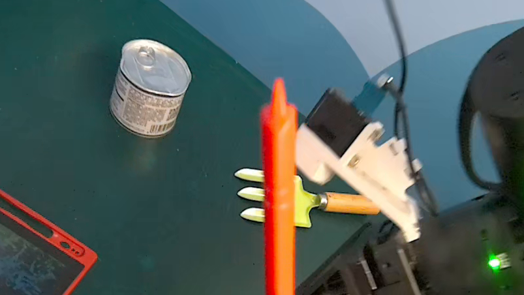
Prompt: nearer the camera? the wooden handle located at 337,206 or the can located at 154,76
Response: can

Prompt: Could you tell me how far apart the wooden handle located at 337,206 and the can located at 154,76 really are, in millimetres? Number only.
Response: 254

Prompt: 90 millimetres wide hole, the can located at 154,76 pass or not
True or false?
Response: True

